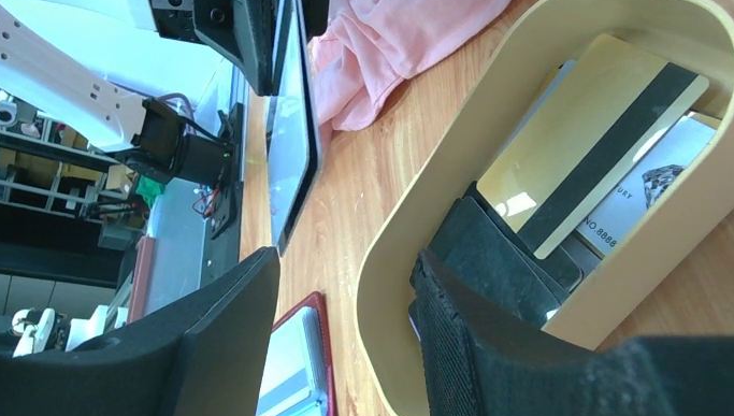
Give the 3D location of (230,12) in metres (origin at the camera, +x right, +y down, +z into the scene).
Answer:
(-0.059, -0.084, 0.196)

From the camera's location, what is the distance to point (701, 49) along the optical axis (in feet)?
0.518

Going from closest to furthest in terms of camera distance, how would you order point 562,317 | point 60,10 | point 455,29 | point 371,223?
point 562,317
point 455,29
point 371,223
point 60,10

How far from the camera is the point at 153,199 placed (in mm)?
1079

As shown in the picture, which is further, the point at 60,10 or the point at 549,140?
the point at 60,10

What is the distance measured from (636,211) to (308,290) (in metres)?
0.265

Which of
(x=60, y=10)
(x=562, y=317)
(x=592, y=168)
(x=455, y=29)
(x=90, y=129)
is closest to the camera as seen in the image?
(x=562, y=317)

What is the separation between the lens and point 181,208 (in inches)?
32.69

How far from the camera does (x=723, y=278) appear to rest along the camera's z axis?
0.152 metres

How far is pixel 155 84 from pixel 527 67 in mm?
839

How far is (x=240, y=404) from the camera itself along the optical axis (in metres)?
0.106

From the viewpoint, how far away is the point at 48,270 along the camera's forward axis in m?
3.858

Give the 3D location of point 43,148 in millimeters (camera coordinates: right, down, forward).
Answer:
(-2961, -542, 4148)

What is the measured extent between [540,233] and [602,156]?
3.8cm

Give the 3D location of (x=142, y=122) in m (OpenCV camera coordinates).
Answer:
(-0.261, -0.100, 0.529)

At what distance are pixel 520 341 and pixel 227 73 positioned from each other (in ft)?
2.619

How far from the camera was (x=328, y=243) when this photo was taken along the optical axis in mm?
370

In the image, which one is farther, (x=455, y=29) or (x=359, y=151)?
(x=359, y=151)

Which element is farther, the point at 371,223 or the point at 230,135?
the point at 230,135

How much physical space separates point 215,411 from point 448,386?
45mm

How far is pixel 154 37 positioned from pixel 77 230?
175.09 inches

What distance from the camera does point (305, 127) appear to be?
3.64 inches

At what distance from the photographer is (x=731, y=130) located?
122mm
